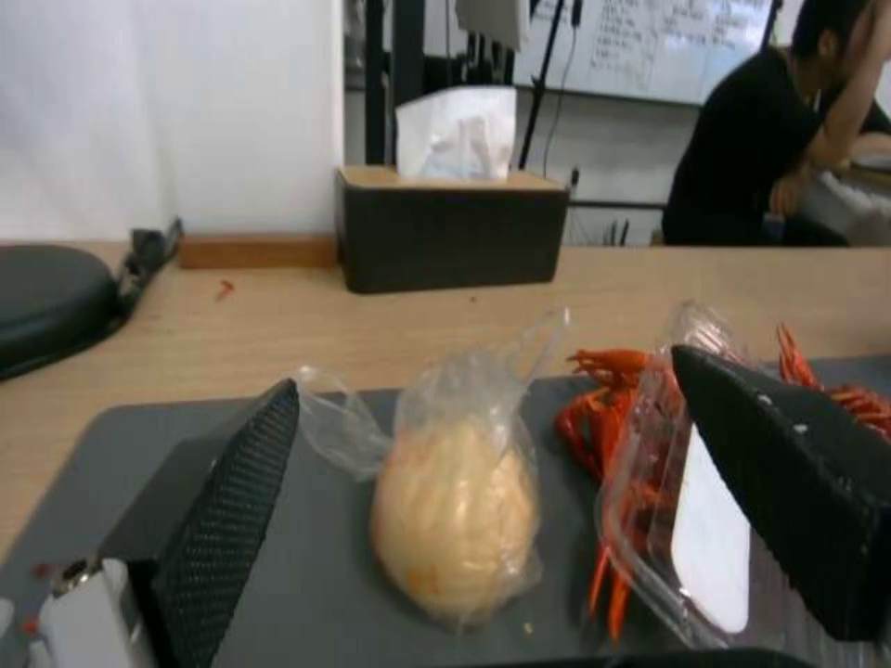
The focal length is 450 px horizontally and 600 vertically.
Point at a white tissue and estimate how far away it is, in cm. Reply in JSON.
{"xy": [457, 132], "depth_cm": 46.4}
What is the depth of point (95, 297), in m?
0.34
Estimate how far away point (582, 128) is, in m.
2.70
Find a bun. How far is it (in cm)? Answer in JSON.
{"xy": [456, 528], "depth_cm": 18.3}
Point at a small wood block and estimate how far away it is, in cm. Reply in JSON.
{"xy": [257, 250], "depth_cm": 45.7}
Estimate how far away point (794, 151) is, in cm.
146.9
